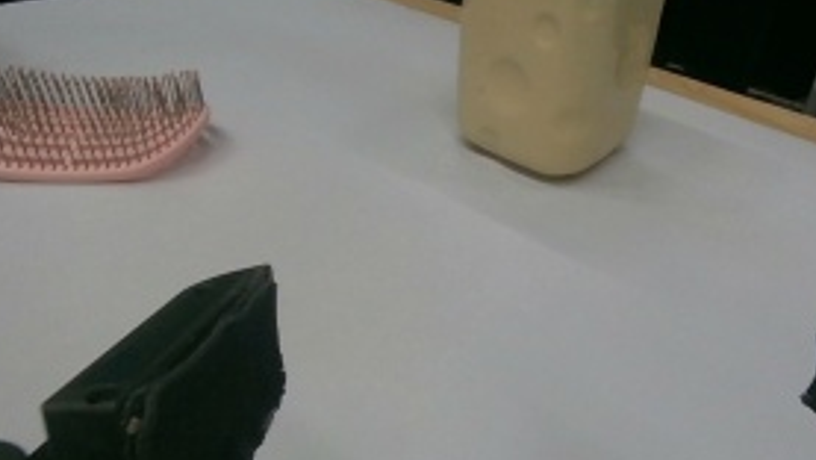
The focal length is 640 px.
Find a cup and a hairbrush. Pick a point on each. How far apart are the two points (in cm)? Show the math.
Cup: at (561, 42), depth ≈ 29.2 cm
Hairbrush: at (72, 122), depth ≈ 31.6 cm
Difference in the image plane ≈ 24.2 cm
Depth difference = 31.6 - 29.2 = 2.4 cm
Distance = √(difference in the image plane² + depth difference²) = √(24.2² + 2.4²) = 24.3 cm
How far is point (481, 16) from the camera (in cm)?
31.1
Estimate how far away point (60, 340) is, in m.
0.225
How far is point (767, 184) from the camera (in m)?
0.359
